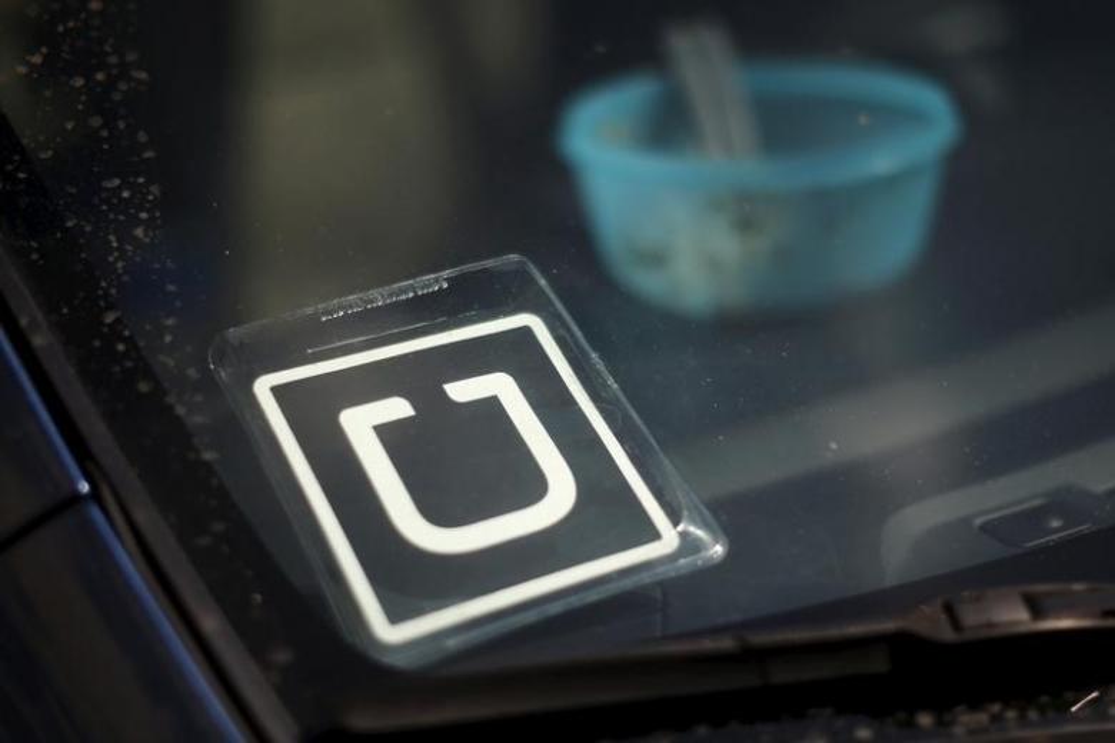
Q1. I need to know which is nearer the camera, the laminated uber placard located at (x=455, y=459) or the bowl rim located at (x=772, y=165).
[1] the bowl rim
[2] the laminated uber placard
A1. 2

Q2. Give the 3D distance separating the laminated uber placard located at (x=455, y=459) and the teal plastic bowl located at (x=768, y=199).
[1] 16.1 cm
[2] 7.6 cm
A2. 1

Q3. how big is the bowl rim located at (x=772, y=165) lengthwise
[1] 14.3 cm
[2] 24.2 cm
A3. 1

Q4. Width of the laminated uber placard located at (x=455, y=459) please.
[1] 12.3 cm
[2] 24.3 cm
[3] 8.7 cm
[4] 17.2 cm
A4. 1

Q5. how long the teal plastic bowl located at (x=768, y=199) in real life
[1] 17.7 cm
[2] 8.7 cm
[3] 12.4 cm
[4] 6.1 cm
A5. 3

